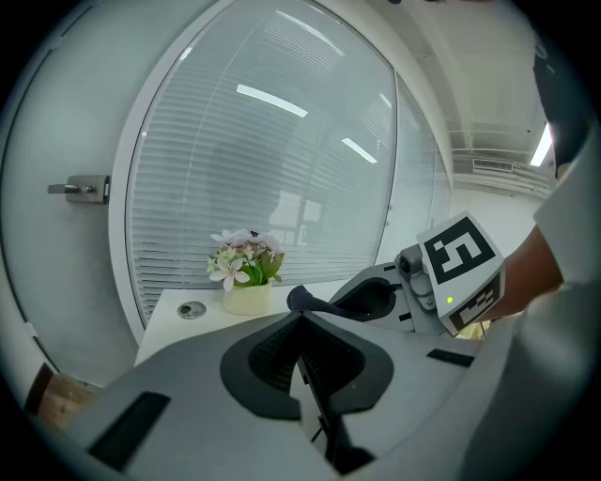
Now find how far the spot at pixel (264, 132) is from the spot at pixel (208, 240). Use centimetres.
approx. 35.0 cm
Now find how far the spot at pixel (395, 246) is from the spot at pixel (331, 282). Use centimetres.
approx. 59.8 cm
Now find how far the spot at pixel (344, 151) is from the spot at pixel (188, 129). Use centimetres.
approx. 53.4 cm
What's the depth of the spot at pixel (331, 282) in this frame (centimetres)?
approx. 59.9 cm
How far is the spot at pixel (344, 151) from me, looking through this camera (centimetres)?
approx. 50.2 cm
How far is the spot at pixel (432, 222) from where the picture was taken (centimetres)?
approx. 128.7 cm
